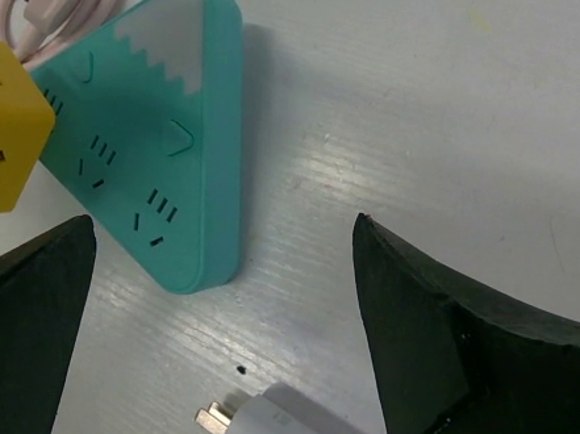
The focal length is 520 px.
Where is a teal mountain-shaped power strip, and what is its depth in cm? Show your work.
Location: (142, 95)
Opposite edges: (135, 256), (139, 4)
Apparent span = √((139 − 135)² + (256 − 4)²) = 252 px
True span ≈ 11.1 cm
Distance from the camera = focal length × true span ÷ apparent span = 520 × 11.1 ÷ 252 = 22.9 cm
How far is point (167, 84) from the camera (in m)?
0.219
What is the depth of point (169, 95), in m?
0.219
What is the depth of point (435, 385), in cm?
8.5
